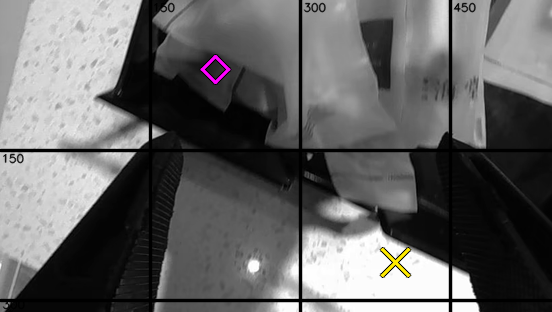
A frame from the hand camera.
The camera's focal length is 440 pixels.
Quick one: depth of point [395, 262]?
Around 0.237 metres.
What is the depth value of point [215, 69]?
Around 0.191 metres.
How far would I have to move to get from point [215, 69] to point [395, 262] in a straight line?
Around 0.141 metres.
